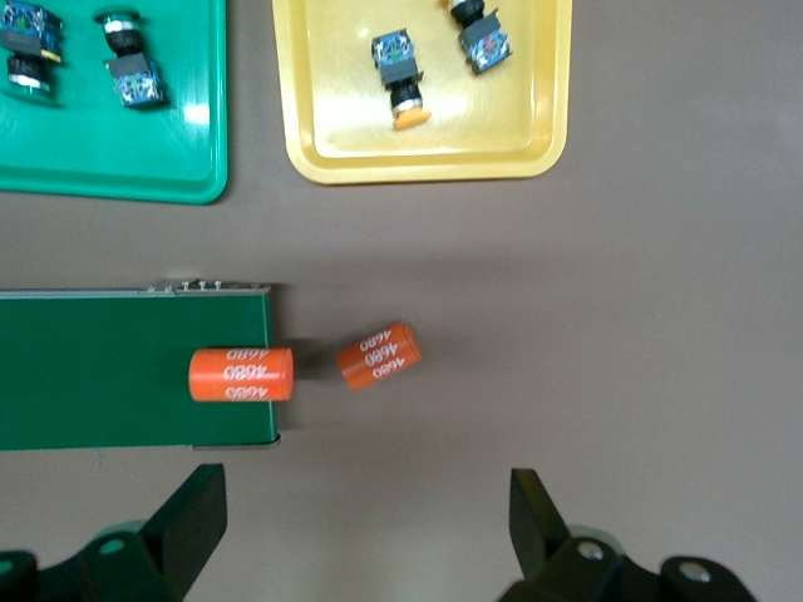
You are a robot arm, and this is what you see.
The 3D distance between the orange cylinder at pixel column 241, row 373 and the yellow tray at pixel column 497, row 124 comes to 34 cm.
